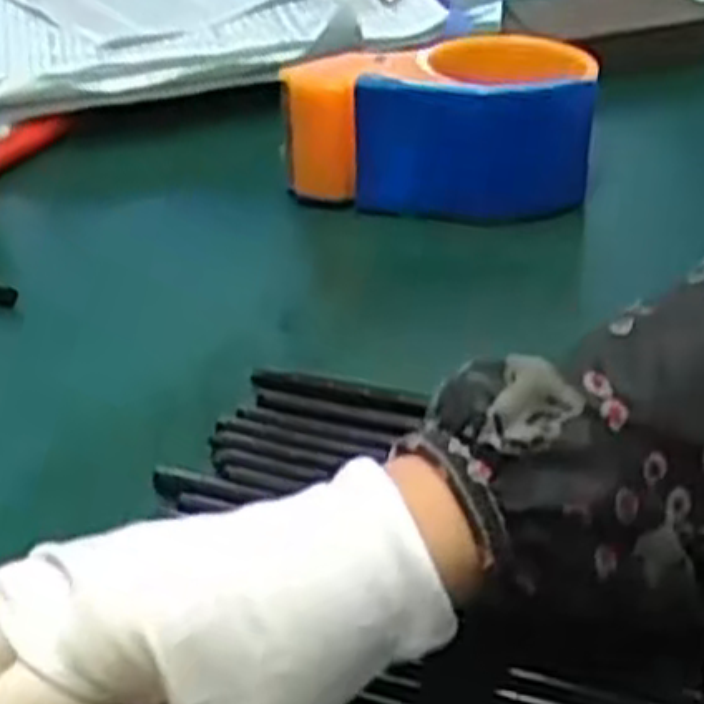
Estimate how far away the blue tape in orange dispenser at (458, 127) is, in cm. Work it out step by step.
Opposite edges: (286, 127), (592, 127)
Physical size ≈ 13.7 cm
Size in pixels = 592 − 286 = 306 px
Focal length ≈ 1190 px
Distance = focal length × physical size / size in pixels = 1190 × 13.7 / 306 = 53.3 cm
